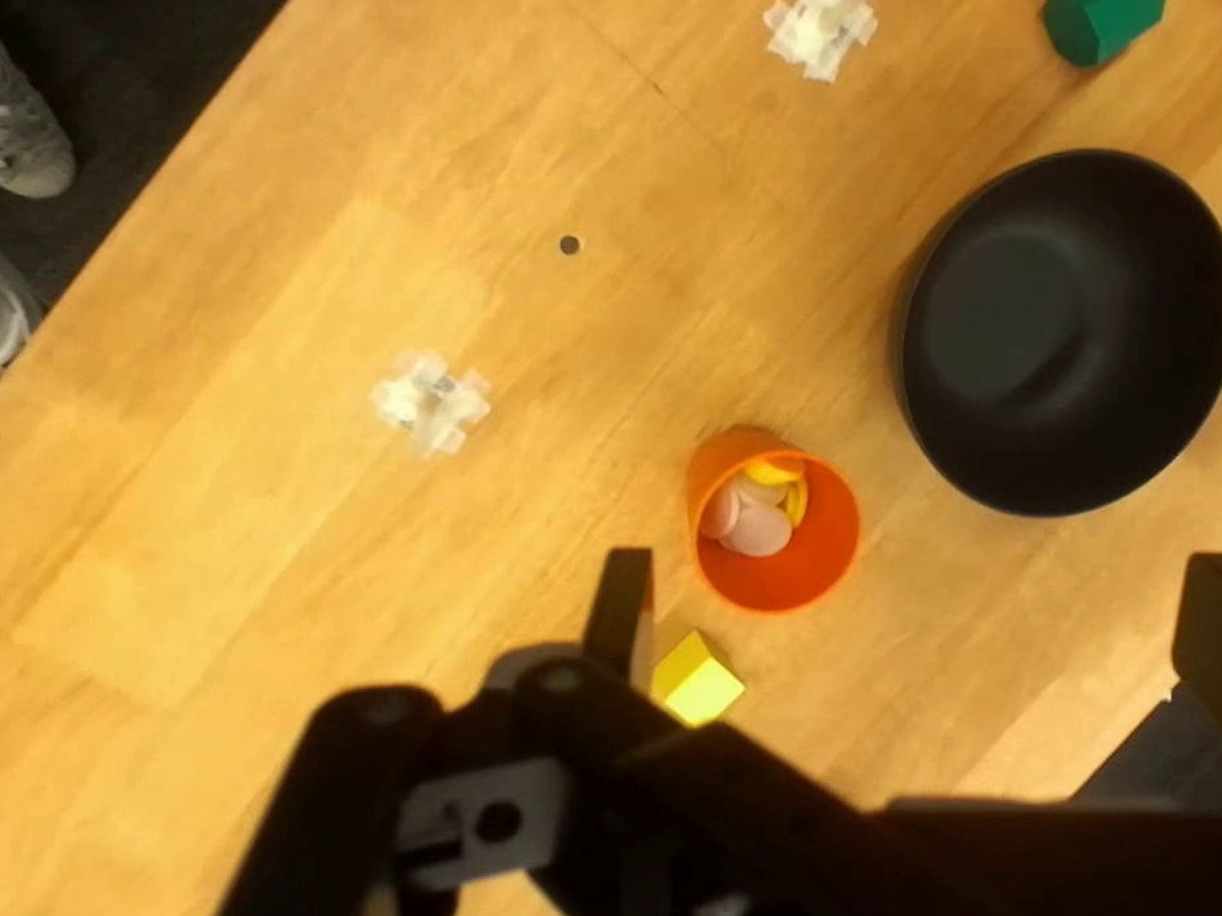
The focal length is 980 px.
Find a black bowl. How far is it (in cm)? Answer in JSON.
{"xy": [1071, 343], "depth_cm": 51.9}
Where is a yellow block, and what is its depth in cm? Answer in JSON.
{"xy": [697, 680], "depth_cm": 51.0}
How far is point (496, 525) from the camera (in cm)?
49.3
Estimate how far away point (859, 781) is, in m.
0.581
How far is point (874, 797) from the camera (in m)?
0.586
